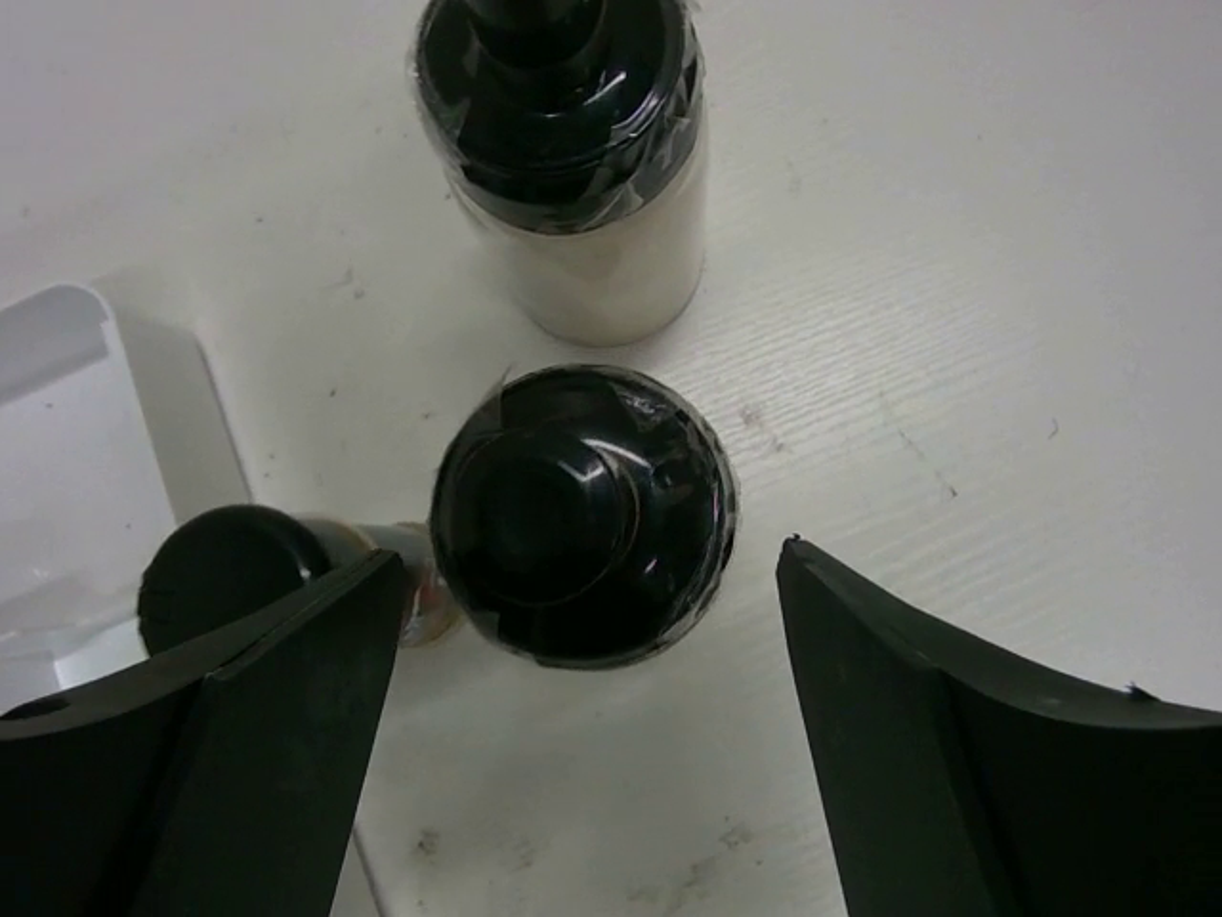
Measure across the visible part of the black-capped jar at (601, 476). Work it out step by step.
Real size: about 5.4 cm
Endpoints: (519, 654), (647, 377)
Size in pixels = sqrt((647 - 519)^2 + (654 - 377)^2) = 305 px
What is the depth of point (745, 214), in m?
0.253
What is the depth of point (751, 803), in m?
0.232
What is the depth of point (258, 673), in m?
0.090
